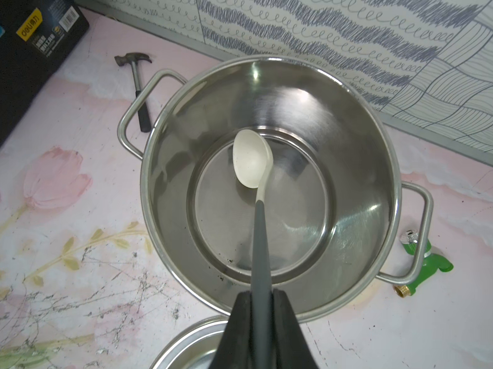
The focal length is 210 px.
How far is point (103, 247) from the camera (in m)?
0.342
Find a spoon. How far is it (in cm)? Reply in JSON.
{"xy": [252, 153], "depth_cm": 29.3}
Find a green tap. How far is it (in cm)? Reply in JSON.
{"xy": [434, 261], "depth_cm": 34.6}
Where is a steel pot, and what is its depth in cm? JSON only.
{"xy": [334, 190], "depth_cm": 37.0}
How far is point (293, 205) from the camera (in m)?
0.375
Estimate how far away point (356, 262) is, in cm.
22.8
